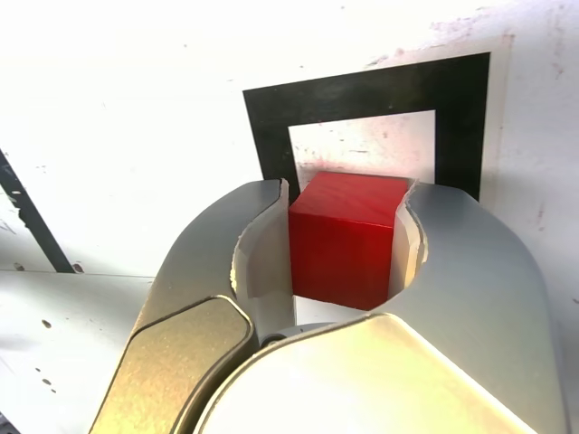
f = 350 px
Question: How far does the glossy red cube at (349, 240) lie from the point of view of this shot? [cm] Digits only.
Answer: 12.1

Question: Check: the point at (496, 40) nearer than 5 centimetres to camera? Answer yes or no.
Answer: No

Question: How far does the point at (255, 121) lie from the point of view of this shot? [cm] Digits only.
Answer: 16.2

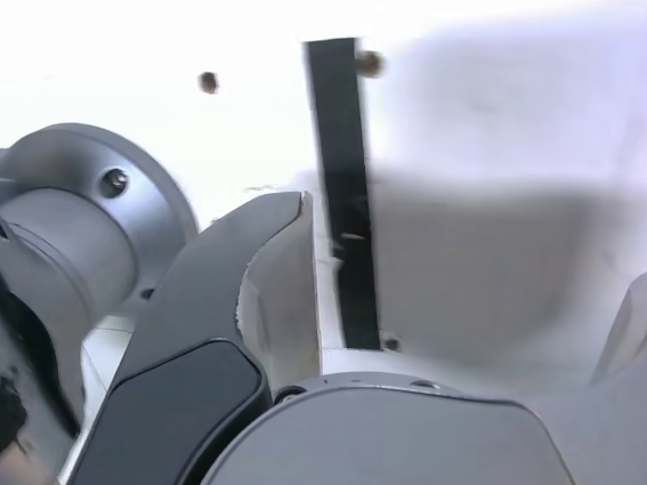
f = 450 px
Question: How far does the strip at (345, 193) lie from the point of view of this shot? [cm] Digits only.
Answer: 19.2

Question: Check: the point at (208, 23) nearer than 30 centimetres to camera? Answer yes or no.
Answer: Yes

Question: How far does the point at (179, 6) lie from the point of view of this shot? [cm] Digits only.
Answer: 16.4

